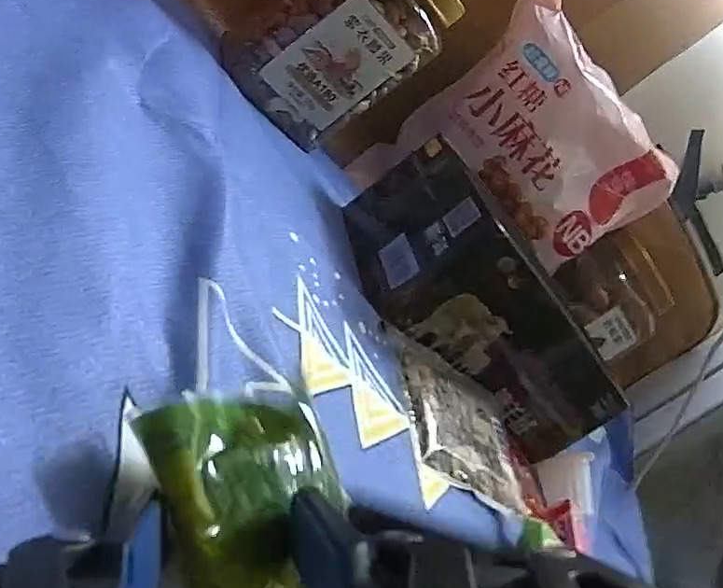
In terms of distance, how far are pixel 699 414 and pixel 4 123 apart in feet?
2.834

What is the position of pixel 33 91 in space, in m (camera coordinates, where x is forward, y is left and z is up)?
(0.205, 0.106, 0.070)

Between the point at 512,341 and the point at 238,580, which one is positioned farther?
the point at 512,341

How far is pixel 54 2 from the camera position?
26.2cm

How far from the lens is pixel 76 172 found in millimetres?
199

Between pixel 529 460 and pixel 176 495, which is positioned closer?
pixel 176 495

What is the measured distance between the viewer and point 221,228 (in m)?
0.249

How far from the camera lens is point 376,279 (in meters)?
0.389

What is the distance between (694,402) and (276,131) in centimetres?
67.2

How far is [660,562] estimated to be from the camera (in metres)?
0.749

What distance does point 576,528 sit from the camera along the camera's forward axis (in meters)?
0.409

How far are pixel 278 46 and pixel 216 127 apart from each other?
0.125m

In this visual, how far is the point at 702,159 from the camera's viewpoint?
666 mm

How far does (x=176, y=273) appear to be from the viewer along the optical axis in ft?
0.708

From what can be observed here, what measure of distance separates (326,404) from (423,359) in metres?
0.118

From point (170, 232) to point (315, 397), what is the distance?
0.081m

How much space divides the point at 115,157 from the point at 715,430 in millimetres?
818

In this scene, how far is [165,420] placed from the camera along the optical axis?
0.140 meters

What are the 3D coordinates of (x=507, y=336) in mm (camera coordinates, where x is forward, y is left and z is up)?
(396, -85, -24)

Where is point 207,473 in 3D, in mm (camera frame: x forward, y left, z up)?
(139, 32, -38)

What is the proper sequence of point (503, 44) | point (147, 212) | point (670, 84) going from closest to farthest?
point (147, 212) → point (503, 44) → point (670, 84)

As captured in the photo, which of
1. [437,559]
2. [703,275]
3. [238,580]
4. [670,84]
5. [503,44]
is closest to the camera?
[437,559]

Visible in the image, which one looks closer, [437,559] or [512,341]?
[437,559]
